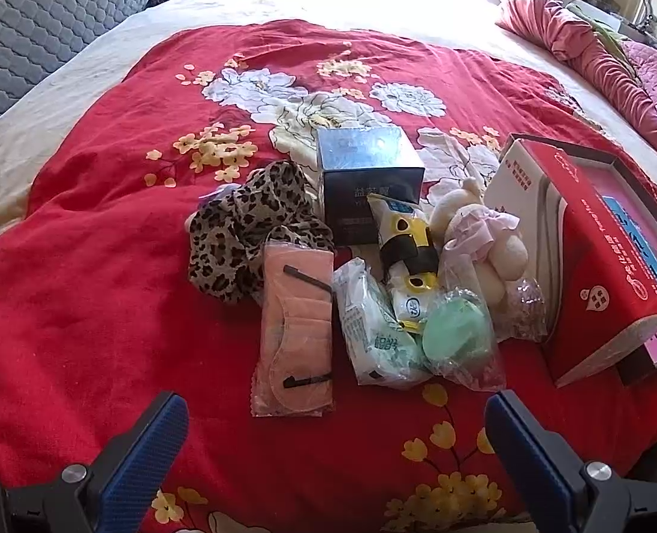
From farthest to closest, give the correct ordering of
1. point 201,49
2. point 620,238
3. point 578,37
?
point 578,37, point 201,49, point 620,238

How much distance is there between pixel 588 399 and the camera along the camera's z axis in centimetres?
21.7

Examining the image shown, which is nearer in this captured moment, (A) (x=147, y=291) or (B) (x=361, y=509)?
(B) (x=361, y=509)

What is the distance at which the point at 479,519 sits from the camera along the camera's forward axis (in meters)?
0.199

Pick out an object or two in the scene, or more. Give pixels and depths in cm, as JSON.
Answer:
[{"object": "red quilt", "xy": [62, 302], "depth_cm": 22.1}]

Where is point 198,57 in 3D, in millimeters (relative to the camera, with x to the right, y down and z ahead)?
(-214, -345, 507)

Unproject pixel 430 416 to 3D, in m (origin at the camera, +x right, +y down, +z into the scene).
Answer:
(0.062, 0.091, 0.205)

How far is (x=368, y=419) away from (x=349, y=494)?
48mm

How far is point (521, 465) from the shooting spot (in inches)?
3.06

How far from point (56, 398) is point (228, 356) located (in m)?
0.124

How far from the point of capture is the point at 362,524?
0.191 metres

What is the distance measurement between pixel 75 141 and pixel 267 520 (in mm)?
425

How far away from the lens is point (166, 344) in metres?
0.223

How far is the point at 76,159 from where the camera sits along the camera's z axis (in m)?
0.313

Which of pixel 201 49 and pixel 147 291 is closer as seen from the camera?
pixel 147 291

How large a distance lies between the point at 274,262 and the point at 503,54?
88.2cm

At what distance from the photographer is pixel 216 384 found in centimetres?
20.9

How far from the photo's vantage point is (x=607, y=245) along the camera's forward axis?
0.195 meters
